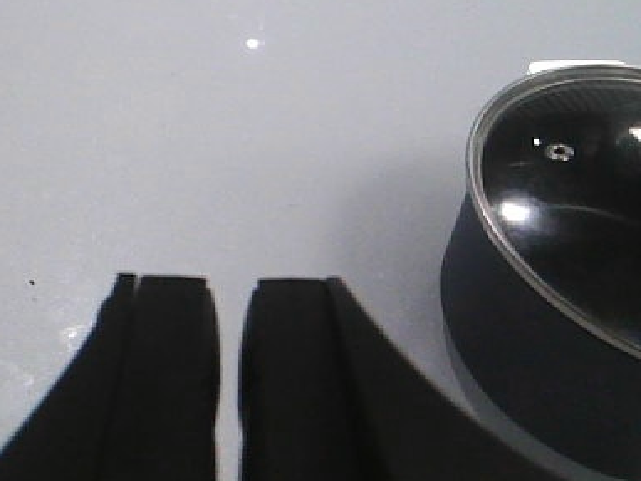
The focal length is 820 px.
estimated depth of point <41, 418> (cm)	8.7
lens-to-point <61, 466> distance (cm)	7.9
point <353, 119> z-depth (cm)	49.5
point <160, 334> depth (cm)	10.0
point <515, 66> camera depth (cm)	55.2
